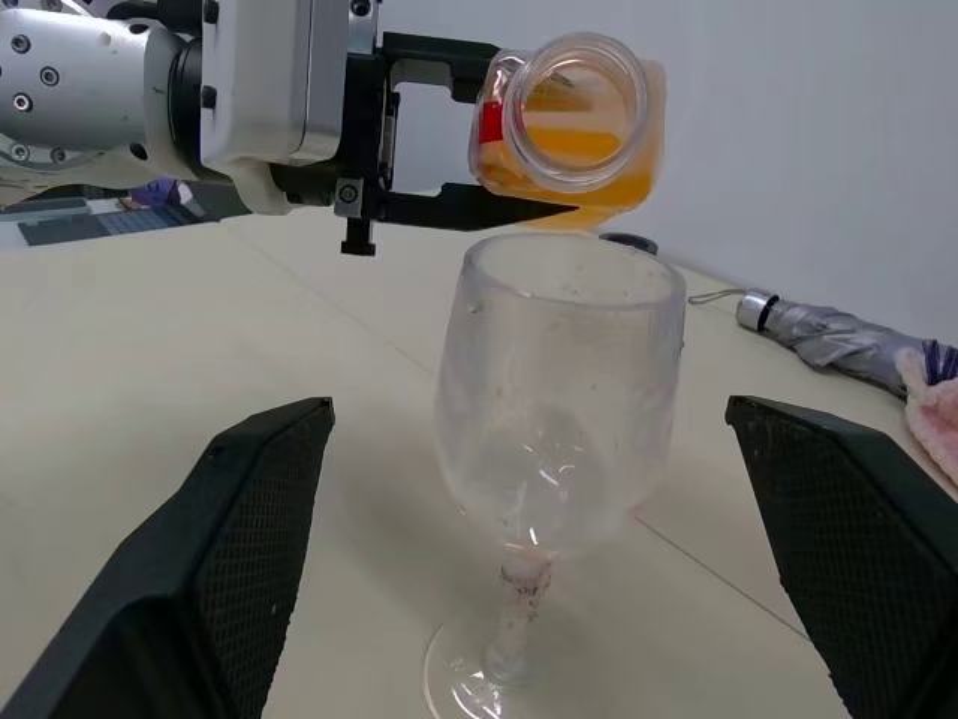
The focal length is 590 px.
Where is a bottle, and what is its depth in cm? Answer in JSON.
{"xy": [571, 113], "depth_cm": 17.1}
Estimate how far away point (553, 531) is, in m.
0.177
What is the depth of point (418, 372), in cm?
43.3
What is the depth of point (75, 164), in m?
0.209
